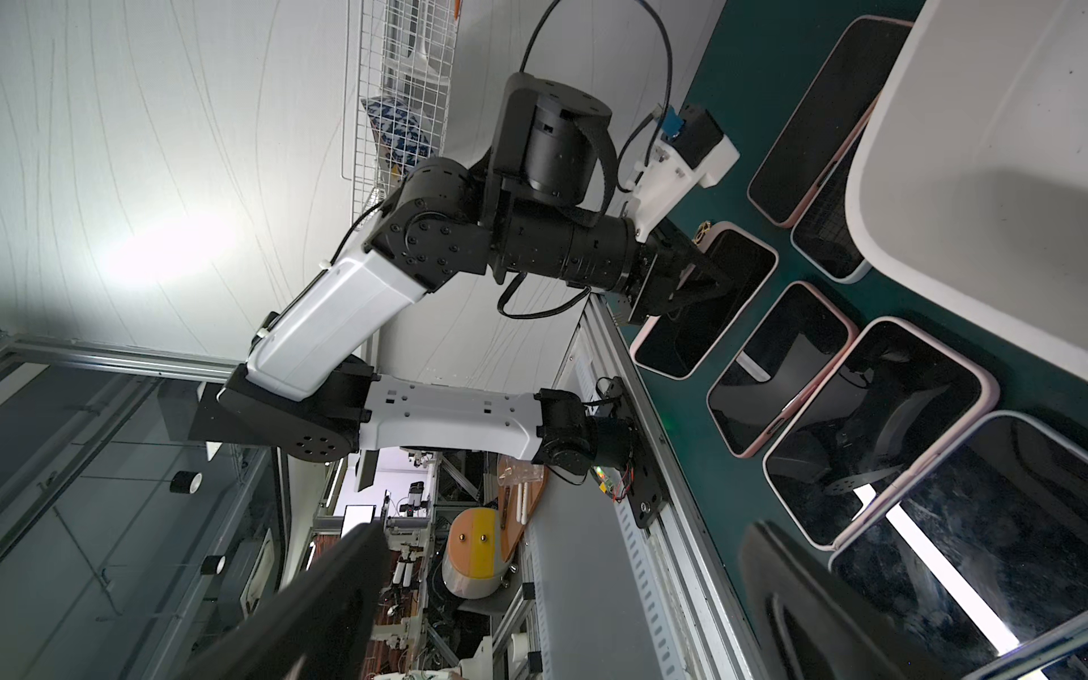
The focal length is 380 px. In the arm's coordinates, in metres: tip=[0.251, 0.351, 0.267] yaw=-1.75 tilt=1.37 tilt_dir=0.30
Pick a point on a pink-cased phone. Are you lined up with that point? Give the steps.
Pink-cased phone: at (799, 400)
Going straight down, the gripper lands at: (1044, 580)
Error right in the image ≈ -0.084 m
Error up in the image ≈ 0.120 m
Image right, in the arm's axes = (cos(yaw), sin(yaw)) = (cos(-1.75), sin(-1.75)) = (-0.178, -0.984)
Image up, in the arm's axes = (-sin(yaw), cos(yaw)) = (0.984, -0.178)
Move = error right × image right + error up × image up = -0.084 × (-0.178, -0.984) + 0.120 × (0.984, -0.178) = (0.133, 0.061) m
New position = tip + move = (0.251, 0.351) + (0.133, 0.061) = (0.384, 0.412) m
Distance to move = √(0.133² + 0.061²) = 0.146 m
Lined up (within 0.02 m)? 0.146 ≥ 0.02, so no
